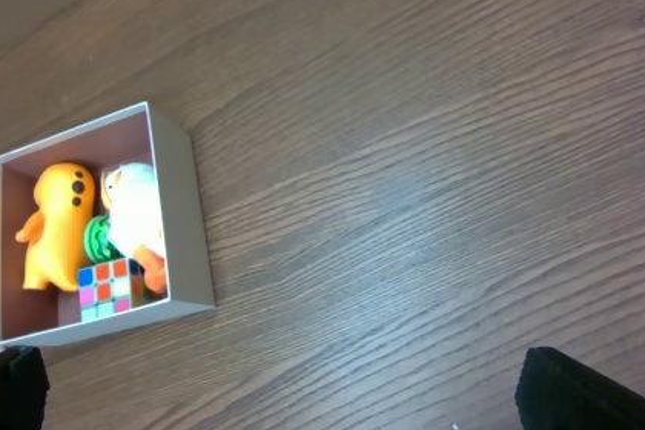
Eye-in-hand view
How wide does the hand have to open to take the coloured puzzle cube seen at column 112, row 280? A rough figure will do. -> That'd be about 0.06 m.
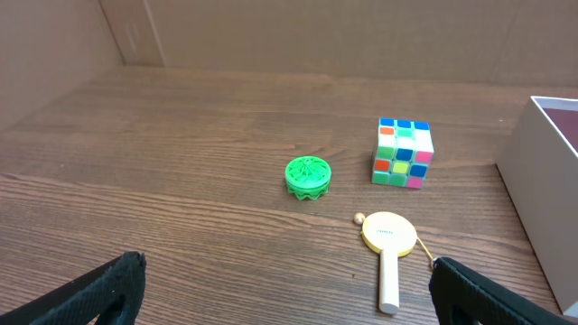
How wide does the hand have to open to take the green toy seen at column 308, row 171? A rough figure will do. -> That'd be about 0.05 m.
